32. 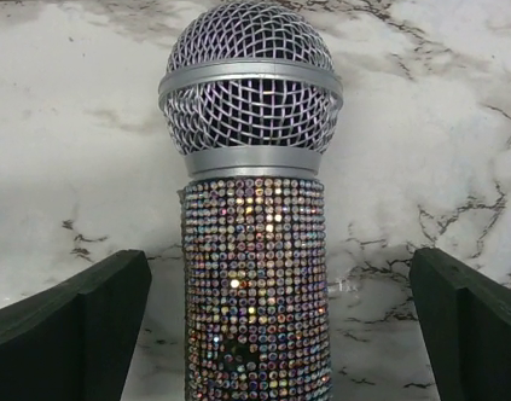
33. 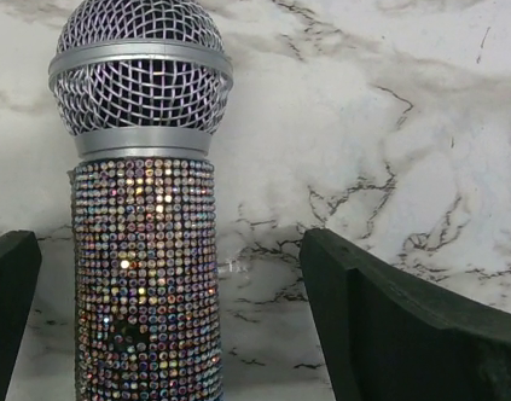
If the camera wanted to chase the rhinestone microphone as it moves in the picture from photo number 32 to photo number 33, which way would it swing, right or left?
left
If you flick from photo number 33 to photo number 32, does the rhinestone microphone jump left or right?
right
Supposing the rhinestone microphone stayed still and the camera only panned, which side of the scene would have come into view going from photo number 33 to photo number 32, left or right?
left
